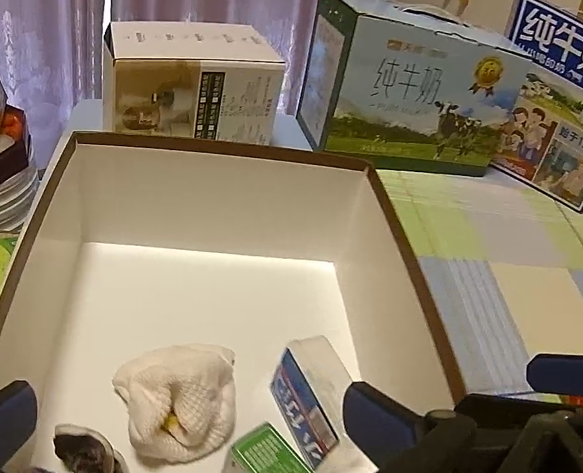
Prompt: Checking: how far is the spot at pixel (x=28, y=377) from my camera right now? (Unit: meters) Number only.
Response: 0.252

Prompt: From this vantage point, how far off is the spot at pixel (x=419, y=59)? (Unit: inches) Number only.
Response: 21.0

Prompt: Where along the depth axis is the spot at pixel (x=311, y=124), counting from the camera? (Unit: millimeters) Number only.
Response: 626

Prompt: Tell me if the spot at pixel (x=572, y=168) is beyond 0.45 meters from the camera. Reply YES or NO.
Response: YES.

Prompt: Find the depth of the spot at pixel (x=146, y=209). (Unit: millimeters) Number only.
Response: 398

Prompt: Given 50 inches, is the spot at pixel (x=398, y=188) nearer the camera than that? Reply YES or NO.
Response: YES.

